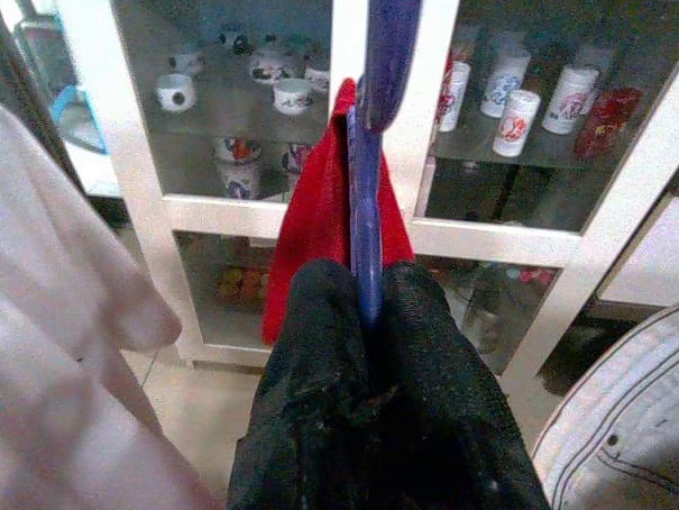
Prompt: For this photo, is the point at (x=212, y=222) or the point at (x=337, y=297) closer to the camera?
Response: The point at (x=337, y=297).

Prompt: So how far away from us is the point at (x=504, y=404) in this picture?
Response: 63 millimetres.

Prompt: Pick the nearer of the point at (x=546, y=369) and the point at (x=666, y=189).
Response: The point at (x=666, y=189).

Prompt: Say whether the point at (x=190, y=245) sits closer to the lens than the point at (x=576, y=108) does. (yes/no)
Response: No.

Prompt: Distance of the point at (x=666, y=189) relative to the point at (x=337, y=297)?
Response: 716 millimetres.

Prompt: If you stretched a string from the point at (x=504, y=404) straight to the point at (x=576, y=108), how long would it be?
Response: 696 millimetres.

